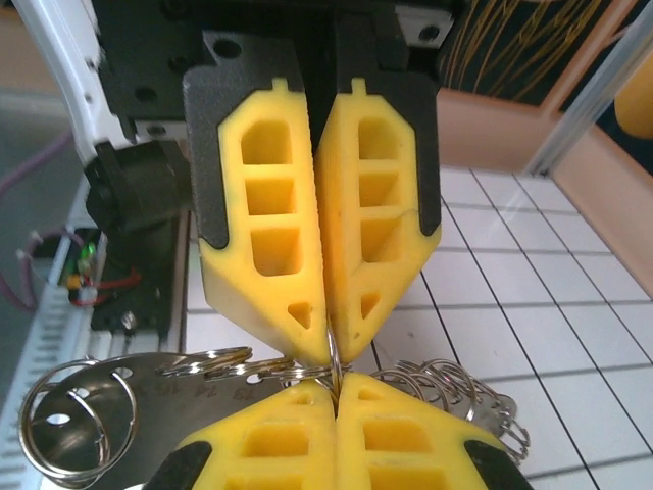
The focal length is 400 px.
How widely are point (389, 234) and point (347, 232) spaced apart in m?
0.01

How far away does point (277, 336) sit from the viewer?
0.09 meters

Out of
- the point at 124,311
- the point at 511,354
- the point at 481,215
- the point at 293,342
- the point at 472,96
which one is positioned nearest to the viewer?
the point at 293,342

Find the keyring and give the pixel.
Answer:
[439,383]

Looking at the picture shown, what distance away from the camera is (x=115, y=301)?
15.57 inches

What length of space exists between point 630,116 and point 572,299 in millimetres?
386

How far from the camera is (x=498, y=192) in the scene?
29.02 inches

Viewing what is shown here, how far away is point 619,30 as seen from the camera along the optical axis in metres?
0.68

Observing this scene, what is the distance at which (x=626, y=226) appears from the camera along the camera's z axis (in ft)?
2.35

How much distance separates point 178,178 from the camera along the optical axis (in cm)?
35.8

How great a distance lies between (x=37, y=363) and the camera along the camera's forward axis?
1.139 ft

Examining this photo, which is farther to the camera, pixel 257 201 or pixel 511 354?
pixel 511 354

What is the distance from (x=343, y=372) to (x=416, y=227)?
0.123ft

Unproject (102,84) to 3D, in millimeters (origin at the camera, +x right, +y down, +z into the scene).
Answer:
(-59, -44, 106)

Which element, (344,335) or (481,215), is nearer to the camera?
(344,335)

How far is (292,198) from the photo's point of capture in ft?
0.29

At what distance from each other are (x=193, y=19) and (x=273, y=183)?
43 millimetres

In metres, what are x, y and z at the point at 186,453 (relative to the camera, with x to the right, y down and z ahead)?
(-0.021, 0.031, 0.061)
